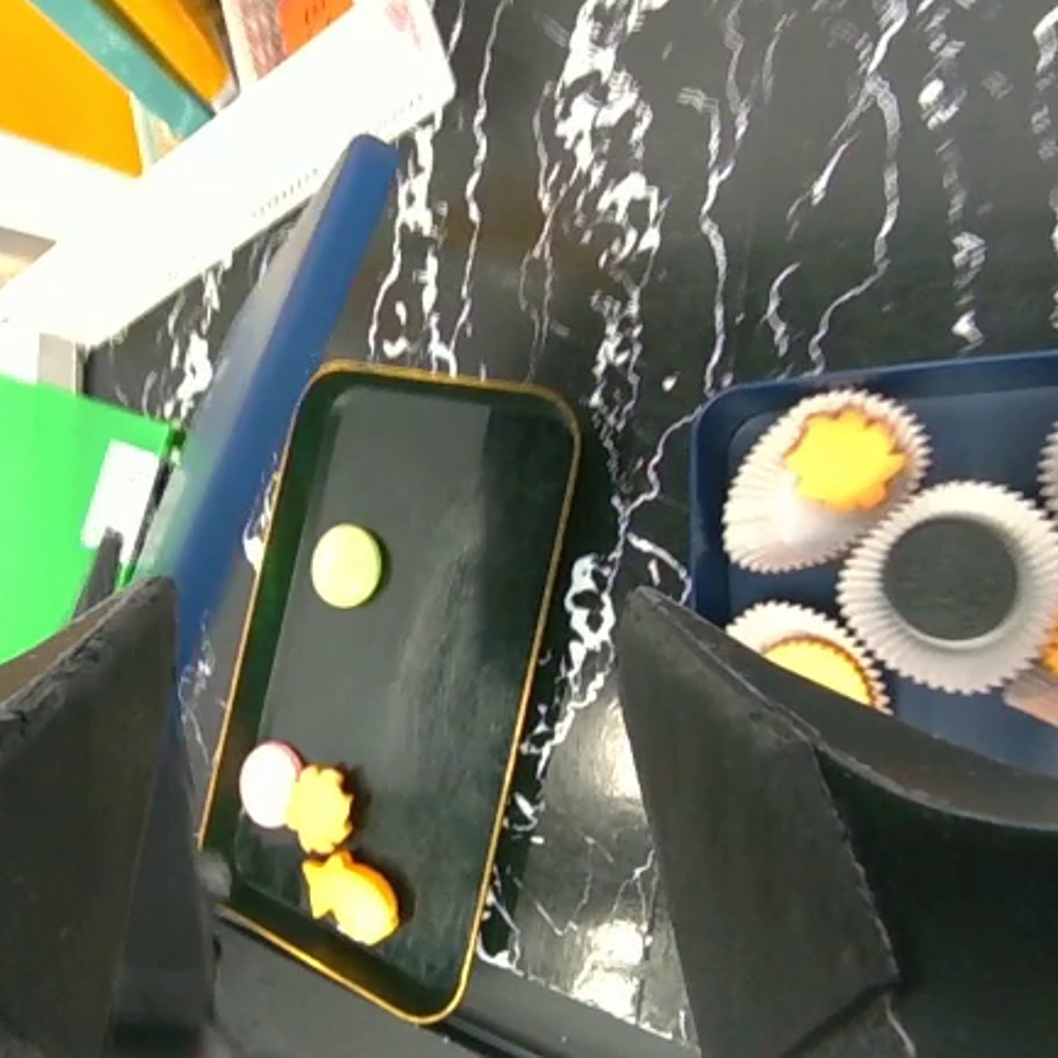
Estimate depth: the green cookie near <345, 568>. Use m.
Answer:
0.527 metres
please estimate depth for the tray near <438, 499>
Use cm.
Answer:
51.3 centimetres
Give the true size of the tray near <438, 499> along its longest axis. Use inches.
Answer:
12.5 inches
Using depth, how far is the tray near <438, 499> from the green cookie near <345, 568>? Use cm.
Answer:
6.5 centimetres
